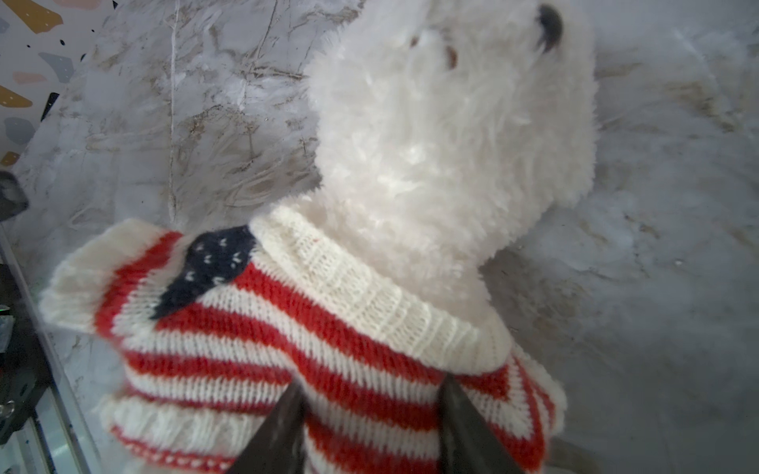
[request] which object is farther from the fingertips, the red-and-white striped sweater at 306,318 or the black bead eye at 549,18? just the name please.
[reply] the black bead eye
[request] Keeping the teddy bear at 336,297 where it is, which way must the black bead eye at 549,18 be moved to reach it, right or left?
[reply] left
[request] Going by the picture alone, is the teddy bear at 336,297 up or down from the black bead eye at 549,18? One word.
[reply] down
